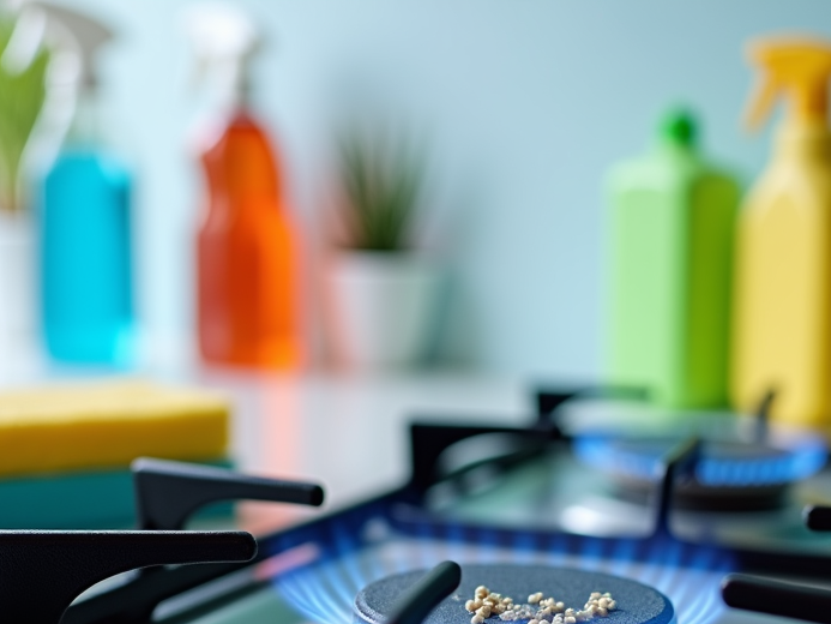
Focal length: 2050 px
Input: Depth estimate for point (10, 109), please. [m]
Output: around 1.651 m
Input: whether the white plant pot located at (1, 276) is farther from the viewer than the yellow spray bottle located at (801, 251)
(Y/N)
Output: Y
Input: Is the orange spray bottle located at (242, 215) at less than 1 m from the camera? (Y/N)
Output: N
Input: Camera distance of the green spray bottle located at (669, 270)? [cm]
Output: around 134.5 cm
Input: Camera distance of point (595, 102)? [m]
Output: around 1.481 m
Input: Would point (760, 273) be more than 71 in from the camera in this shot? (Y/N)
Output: N
